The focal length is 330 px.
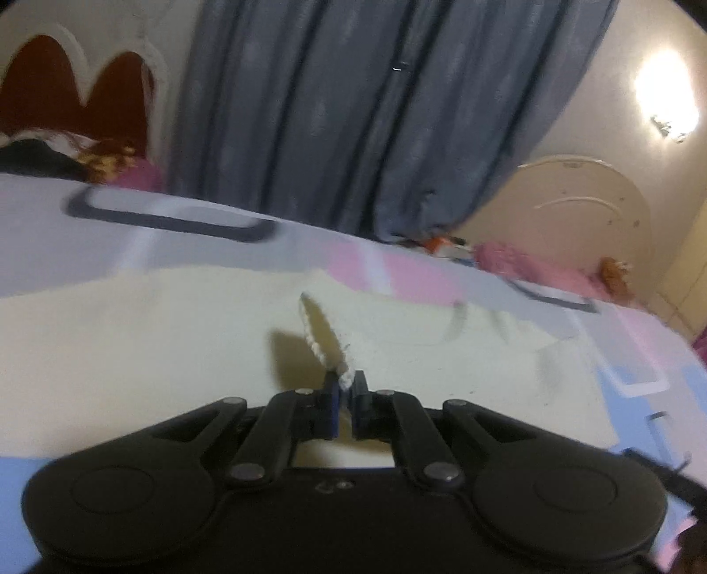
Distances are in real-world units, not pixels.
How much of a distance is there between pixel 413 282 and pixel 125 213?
1.006 ft

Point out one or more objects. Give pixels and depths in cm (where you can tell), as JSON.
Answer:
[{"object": "thin ridge", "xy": [321, 331], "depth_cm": 16.3}, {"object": "pale cream cloth", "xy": [177, 345], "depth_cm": 18.4}, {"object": "patterned bedsheet", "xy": [641, 349]}, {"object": "red scalloped board", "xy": [44, 88]}]

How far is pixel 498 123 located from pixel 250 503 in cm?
130.6

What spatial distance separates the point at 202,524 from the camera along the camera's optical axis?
0.140 feet

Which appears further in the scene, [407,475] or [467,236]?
[467,236]

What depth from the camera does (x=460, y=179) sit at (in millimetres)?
1097

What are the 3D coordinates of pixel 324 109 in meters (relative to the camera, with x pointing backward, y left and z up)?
(-0.970, 0.068, 0.634)

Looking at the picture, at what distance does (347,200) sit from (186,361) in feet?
3.577

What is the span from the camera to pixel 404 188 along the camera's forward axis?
44.33 inches

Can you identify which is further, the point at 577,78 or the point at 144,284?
the point at 577,78

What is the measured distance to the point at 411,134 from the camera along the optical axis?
1.017 metres

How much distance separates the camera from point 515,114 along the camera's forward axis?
970mm

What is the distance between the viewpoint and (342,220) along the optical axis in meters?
1.231

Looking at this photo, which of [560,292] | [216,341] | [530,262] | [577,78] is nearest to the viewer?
[216,341]

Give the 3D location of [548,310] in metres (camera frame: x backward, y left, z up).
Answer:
(-0.396, -0.284, -0.015)

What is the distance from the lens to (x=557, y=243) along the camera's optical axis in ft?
4.596

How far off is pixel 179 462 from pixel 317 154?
1.151 m

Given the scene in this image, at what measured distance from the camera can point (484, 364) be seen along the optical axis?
0.857 ft
